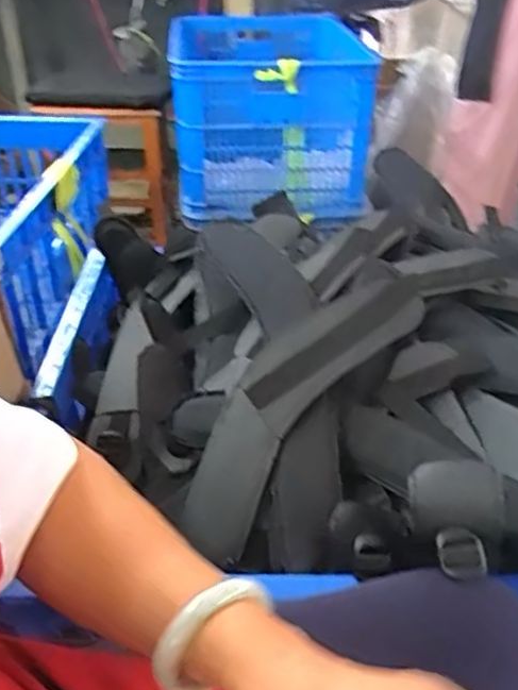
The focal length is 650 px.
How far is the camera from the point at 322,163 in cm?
135.1

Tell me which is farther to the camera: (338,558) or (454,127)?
(454,127)

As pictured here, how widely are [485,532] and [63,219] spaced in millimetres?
915

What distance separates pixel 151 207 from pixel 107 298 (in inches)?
29.84

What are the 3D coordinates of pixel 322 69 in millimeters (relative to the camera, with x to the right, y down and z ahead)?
(121, -520, 1260)

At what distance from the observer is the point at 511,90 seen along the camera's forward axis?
1.467 metres

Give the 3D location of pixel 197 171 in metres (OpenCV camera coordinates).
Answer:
(-0.126, -0.354, 1.355)

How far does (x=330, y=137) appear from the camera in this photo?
132.7cm

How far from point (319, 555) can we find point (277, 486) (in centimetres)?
8.8

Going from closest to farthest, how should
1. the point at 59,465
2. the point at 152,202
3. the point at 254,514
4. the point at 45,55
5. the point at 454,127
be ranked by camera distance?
the point at 59,465
the point at 254,514
the point at 454,127
the point at 152,202
the point at 45,55

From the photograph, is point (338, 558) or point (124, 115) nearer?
point (338, 558)

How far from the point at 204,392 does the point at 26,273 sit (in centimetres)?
42.1

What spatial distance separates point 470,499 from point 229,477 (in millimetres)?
244

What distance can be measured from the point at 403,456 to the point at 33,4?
1817 mm

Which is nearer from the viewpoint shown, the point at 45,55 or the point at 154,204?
the point at 154,204

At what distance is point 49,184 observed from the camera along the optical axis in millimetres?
1044

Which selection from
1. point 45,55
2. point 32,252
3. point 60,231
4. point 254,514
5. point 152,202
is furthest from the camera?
point 45,55

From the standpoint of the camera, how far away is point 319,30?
1.633 metres

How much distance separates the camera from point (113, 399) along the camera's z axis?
2.617 ft

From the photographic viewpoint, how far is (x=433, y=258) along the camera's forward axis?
0.807 m

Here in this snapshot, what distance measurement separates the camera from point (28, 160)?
1386 mm

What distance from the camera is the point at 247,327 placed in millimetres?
729

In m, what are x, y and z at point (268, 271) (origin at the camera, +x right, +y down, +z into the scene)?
(0.011, -0.083, 0.749)
